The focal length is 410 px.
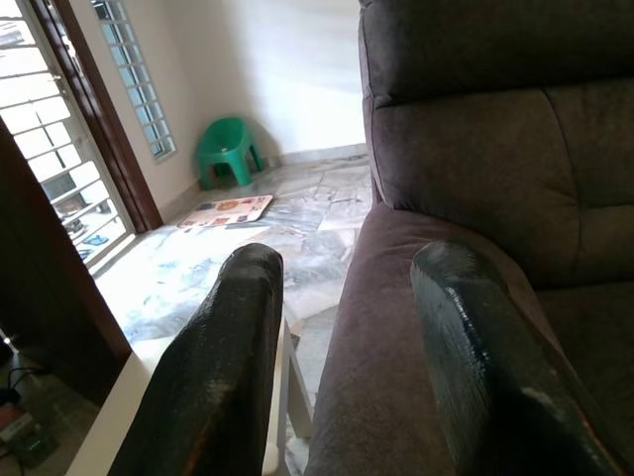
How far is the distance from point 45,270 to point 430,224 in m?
0.771

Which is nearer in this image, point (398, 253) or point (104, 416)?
point (398, 253)

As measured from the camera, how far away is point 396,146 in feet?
2.113

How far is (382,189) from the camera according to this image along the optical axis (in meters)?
0.694

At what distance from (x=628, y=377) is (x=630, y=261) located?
217 mm

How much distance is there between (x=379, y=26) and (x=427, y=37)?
0.080 metres

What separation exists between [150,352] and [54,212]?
0.336 m

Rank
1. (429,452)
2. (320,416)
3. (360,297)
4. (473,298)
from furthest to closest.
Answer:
(360,297) → (320,416) → (429,452) → (473,298)

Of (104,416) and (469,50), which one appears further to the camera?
(104,416)

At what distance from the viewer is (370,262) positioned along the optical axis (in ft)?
1.843

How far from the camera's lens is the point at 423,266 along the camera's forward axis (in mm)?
93

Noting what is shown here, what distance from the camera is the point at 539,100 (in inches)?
23.21

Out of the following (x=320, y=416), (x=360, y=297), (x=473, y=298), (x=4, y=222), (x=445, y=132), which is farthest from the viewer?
(x=4, y=222)

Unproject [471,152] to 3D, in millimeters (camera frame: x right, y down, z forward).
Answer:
(230, -121, 599)

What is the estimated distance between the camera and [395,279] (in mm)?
501

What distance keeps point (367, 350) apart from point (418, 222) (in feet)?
0.950

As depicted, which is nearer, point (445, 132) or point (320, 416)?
point (320, 416)

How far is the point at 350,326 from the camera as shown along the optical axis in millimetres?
447

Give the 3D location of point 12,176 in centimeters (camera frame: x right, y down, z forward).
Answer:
(-56.4, -10.3, 72.9)

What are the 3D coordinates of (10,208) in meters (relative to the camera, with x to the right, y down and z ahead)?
(-0.605, -0.045, 0.775)

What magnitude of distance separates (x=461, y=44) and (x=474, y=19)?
35 mm

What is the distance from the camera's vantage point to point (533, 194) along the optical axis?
1.932ft

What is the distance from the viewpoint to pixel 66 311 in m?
0.860
